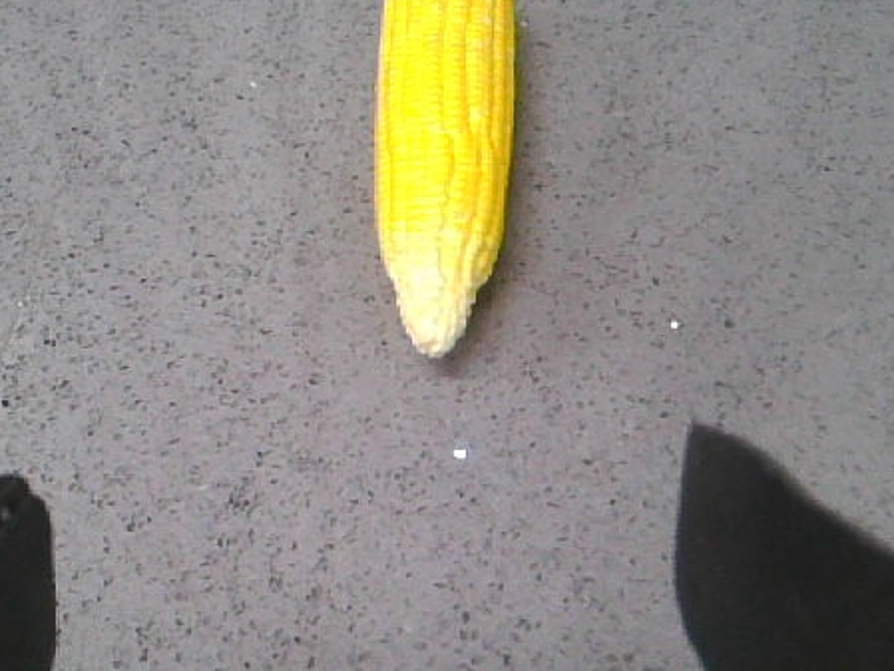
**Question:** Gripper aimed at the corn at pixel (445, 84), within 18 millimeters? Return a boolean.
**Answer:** False

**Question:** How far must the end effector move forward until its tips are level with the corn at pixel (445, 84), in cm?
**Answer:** 23.7 centimeters from the fingertips.

